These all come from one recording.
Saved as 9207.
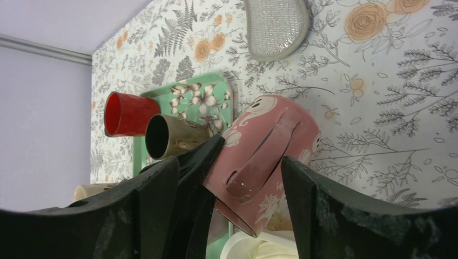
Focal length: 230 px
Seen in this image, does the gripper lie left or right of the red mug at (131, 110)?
right
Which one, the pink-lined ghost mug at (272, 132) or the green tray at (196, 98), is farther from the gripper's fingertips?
the green tray
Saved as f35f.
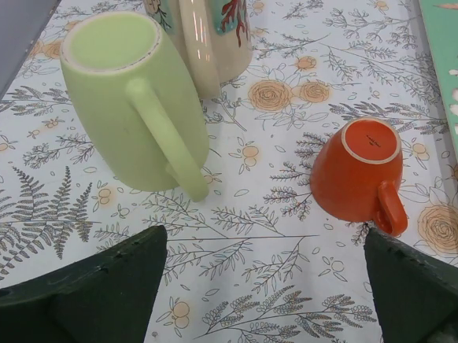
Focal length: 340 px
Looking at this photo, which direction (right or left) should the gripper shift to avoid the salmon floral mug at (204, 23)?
right
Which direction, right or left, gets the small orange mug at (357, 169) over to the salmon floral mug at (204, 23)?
left
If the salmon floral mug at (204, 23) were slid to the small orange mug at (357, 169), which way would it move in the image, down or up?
down
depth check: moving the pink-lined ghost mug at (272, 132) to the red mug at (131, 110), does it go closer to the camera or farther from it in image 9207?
farther
